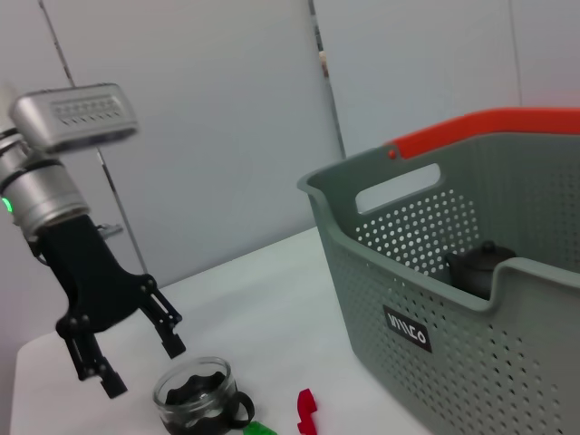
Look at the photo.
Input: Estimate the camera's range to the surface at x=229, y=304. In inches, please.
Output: 29.9 inches
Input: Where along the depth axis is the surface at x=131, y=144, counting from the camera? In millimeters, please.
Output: 828 millimeters
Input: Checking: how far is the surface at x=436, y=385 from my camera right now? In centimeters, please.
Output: 40.6 centimeters
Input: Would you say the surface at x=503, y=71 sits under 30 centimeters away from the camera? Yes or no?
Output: No
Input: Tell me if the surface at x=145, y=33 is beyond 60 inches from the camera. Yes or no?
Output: No
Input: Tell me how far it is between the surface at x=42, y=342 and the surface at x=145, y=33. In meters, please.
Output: 0.474 meters
